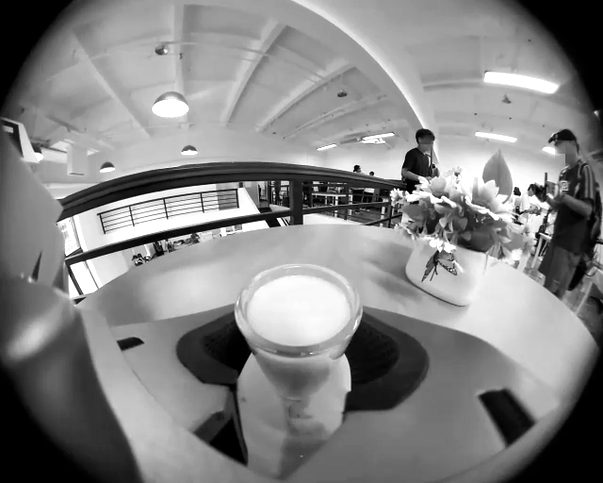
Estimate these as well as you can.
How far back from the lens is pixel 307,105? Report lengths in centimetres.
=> 334cm.
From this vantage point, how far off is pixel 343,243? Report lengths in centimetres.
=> 34cm.
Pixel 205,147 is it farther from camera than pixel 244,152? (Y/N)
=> N.
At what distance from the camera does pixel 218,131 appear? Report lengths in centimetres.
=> 429cm.
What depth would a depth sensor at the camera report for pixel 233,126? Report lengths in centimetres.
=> 451cm.
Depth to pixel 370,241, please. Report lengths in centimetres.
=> 35cm.
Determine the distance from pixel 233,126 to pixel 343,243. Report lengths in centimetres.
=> 665cm.
